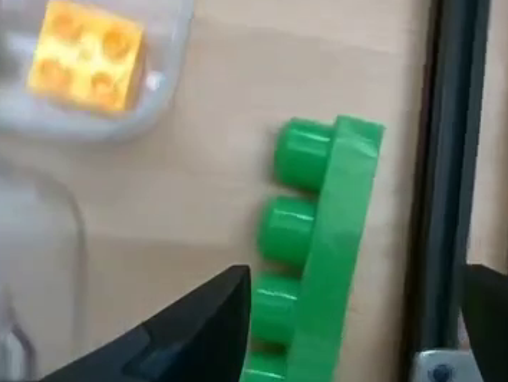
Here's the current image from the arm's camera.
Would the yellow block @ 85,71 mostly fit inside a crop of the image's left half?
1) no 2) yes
2
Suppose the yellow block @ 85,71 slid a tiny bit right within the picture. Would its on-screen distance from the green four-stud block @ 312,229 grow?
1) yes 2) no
2
